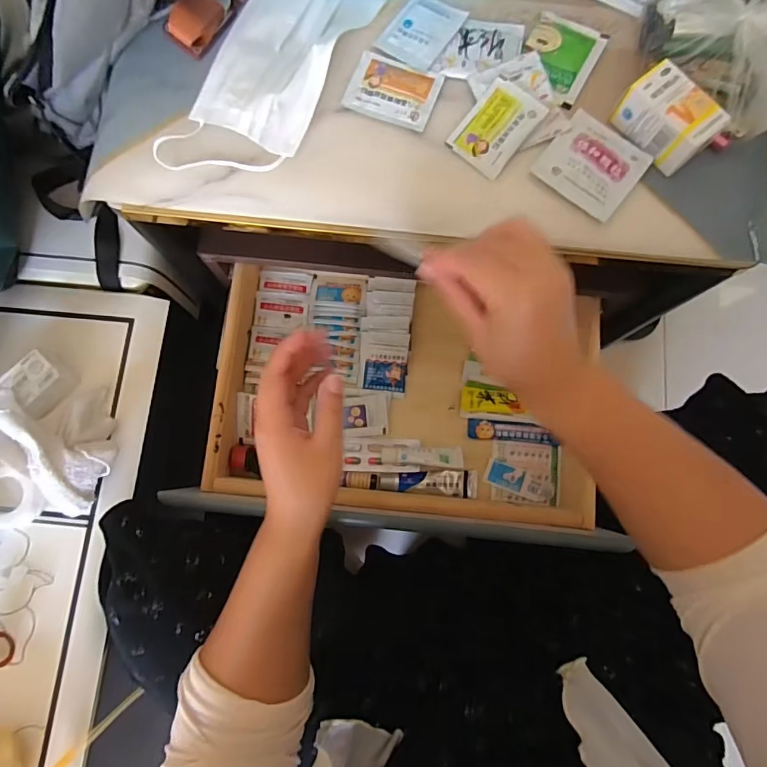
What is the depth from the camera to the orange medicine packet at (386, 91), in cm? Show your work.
Opposite edges: (351, 77), (434, 106)
Physical size across the line of sight ≈ 7.0 cm
Size in pixels = √((434 − 351)² + (106 − 77)²) = 88 px
Focal length ≈ 470 px
Distance = focal length × physical size ÷ size in pixels = 470 × 7.0 ÷ 88 = 37.4 cm
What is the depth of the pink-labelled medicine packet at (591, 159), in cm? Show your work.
Opposite edges: (554, 137), (629, 193)
Physical size across the line of sight ≈ 7.2 cm
Size in pixels = √((629 − 554)² + (193 − 137)²) = 94 px
Distance = focal length × physical size ÷ size in pixels = 470 × 7.2 ÷ 94 = 36.0 cm
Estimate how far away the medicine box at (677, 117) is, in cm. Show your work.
Opposite edges: (634, 82), (703, 148)
Physical size across the line of sight ≈ 7.2 cm
Size in pixels = √((703 − 634)² + (148 − 82)²) = 95 px
Distance = focal length × physical size ÷ size in pixels = 470 × 7.2 ÷ 95 = 35.6 cm
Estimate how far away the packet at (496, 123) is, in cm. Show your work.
Opposite edges: (524, 91), (467, 163)
Physical size across the line of sight ≈ 7.1 cm
Size in pixels = √((524 − 467)² + (163 − 91)²) = 92 px
Distance = focal length × physical size ÷ size in pixels = 470 × 7.1 ÷ 92 = 36.3 cm
